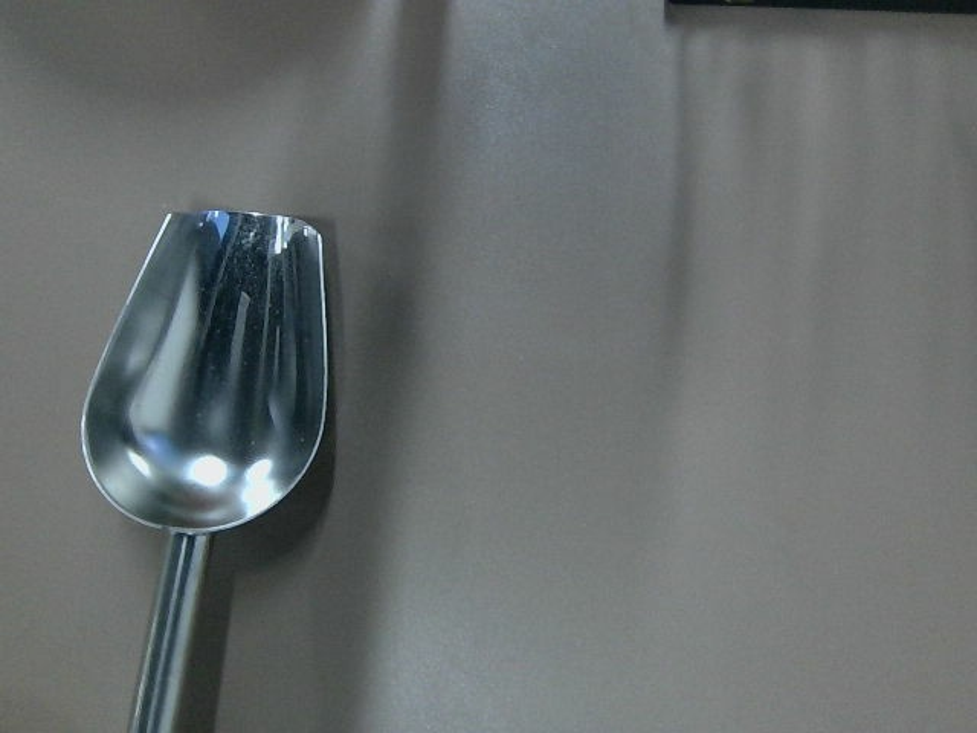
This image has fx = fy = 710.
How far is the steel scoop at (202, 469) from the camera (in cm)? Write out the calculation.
Real size ≈ 8.4 cm
Opposite edges: (85, 417), (276, 502)
Apparent size = √((276 - 85)² + (502 - 417)²) = 209 px
Distance from the camera = focal length × real size / apparent size = 710 × 8.4 / 209 = 28.5 cm
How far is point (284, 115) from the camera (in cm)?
34.0
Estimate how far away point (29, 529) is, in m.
0.322
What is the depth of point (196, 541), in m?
0.281
